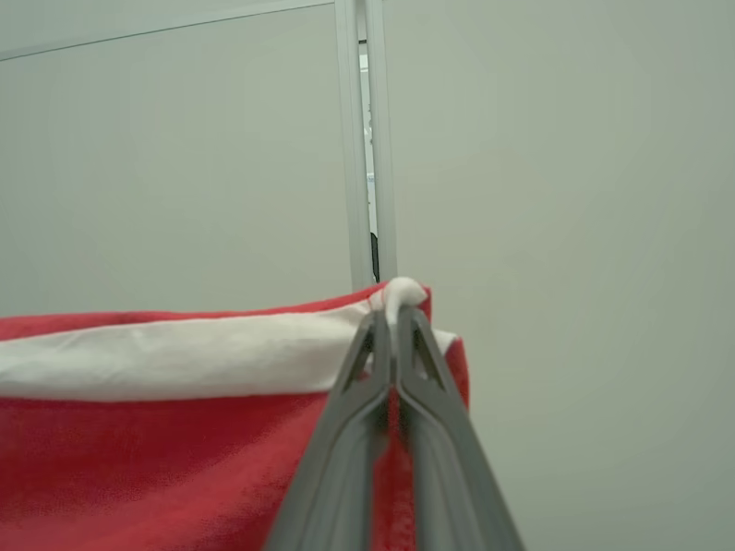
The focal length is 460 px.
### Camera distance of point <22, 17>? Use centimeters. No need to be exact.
86 cm.

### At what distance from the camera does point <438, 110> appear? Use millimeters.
763 mm.

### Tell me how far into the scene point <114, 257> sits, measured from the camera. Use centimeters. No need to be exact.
85 cm.

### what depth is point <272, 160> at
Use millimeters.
788 mm.

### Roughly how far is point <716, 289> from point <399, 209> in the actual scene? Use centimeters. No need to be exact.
51 cm.

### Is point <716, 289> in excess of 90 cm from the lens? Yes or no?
No.

